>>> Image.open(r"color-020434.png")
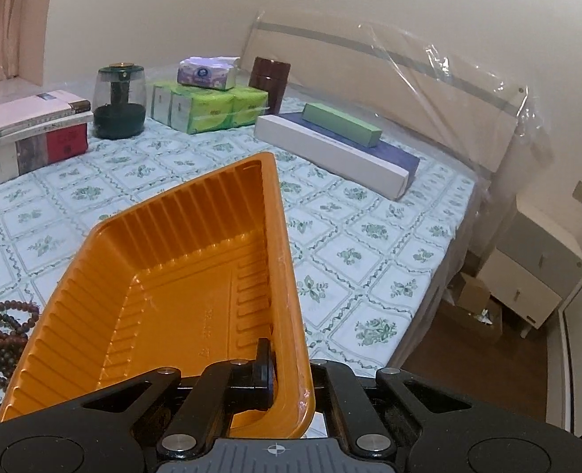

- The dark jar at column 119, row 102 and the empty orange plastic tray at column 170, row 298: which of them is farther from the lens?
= dark jar
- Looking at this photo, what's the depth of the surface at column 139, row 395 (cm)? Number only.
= 7.3
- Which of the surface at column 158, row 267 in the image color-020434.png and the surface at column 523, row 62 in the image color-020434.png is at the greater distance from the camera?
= surface at column 523, row 62 in the image color-020434.png
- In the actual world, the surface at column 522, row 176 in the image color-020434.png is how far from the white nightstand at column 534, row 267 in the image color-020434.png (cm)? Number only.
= 43.8
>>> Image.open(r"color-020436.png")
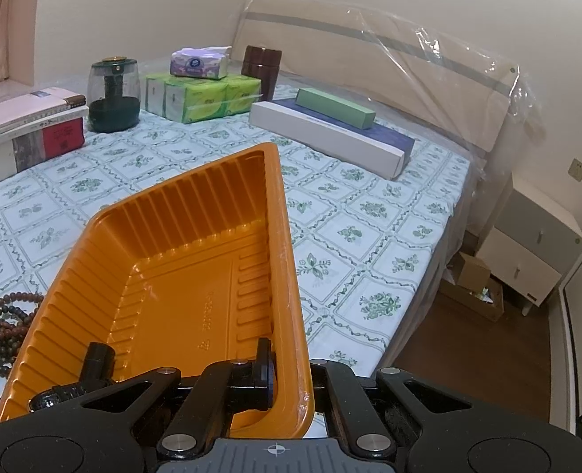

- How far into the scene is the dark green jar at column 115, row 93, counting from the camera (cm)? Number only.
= 59.2
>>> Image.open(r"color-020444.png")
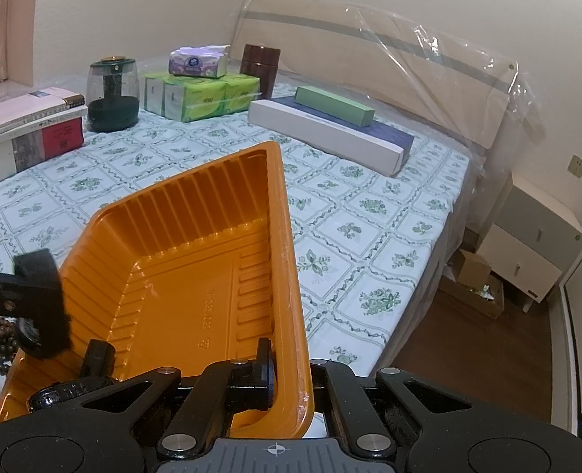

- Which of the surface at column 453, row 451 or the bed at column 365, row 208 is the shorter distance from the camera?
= surface at column 453, row 451
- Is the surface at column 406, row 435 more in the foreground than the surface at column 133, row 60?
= yep
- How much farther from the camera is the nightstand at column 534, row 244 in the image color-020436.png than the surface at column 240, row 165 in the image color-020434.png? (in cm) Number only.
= 82.8
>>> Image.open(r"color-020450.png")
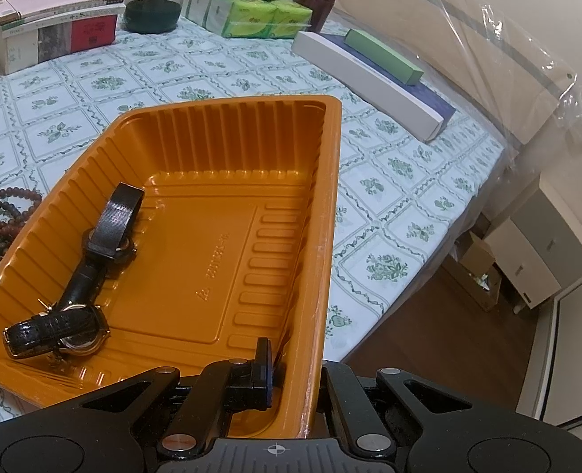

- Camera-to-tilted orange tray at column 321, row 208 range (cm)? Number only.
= 14.8
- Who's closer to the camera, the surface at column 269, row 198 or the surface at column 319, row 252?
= surface at column 319, row 252
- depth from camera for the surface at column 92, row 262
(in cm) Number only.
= 20.8
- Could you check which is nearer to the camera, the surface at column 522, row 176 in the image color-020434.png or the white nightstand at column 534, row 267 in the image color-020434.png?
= white nightstand at column 534, row 267 in the image color-020434.png
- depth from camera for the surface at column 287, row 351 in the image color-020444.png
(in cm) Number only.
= 10.2
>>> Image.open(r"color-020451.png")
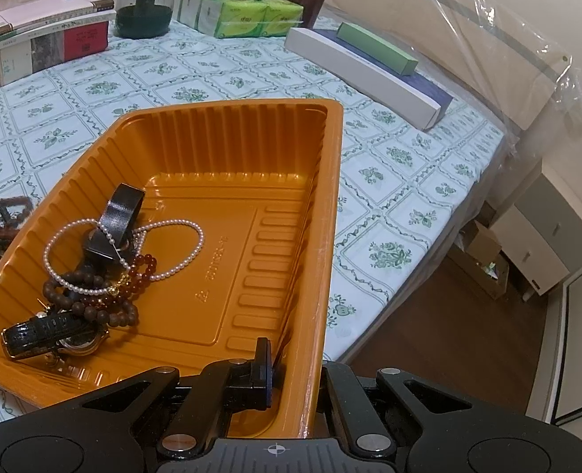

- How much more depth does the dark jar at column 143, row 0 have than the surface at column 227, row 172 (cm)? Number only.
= 19.8
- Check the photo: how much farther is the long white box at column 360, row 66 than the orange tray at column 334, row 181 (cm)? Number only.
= 41.3
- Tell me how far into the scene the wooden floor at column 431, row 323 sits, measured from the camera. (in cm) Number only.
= 98.5
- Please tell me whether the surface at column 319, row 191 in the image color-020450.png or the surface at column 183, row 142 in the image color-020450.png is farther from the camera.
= surface at column 183, row 142 in the image color-020450.png
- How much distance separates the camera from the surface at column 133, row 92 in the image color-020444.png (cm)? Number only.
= 63.4
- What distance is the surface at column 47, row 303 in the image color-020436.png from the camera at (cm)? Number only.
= 20.1
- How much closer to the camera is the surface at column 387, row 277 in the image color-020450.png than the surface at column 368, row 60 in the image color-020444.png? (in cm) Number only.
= 110.5
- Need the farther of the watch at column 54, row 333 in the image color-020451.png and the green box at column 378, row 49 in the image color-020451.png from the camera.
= green box
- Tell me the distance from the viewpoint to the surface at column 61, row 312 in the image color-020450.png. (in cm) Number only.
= 16.3
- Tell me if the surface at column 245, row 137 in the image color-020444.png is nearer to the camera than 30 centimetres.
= nope
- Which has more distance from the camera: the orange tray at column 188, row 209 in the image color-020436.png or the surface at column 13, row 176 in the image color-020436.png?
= surface at column 13, row 176 in the image color-020436.png
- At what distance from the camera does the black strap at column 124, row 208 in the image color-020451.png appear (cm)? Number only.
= 22.7
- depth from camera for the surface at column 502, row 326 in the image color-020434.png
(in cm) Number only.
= 111.5
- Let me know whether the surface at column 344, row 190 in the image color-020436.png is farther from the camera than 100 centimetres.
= nope
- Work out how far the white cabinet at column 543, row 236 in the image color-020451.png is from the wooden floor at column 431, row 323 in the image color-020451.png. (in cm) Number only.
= 64.2
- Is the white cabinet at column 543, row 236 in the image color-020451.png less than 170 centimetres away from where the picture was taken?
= yep
